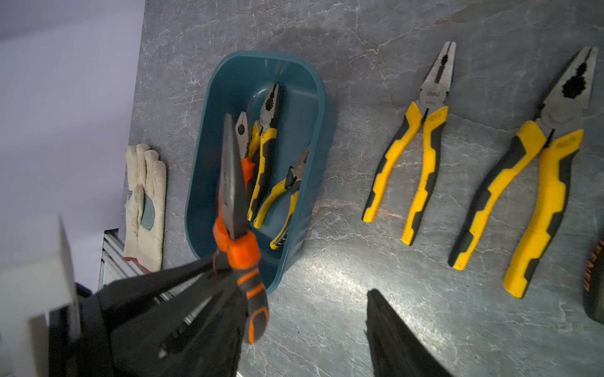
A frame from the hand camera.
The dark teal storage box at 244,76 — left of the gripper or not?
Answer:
yes
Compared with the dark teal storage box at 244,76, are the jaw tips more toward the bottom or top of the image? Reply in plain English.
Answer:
The jaw tips are nearer the bottom of the image than the dark teal storage box at 244,76.
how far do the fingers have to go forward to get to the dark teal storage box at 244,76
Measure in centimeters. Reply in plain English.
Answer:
Only counting the approach direction, the dark teal storage box at 244,76 is forward of the fingertip plane by 23.2 centimeters.
